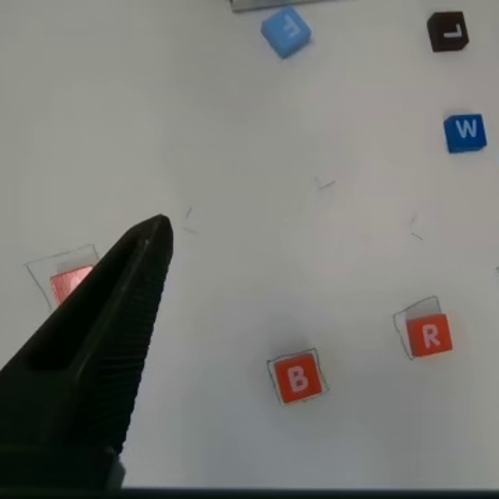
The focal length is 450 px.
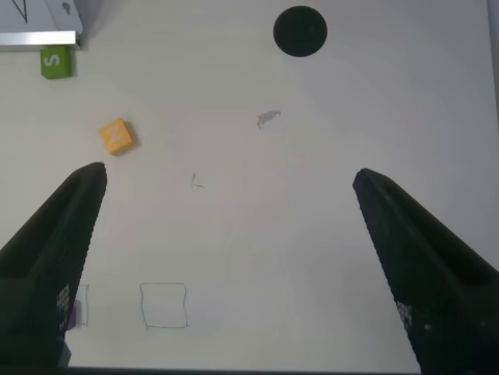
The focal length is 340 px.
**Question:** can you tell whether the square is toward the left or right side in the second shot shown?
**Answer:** left

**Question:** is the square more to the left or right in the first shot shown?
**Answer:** right

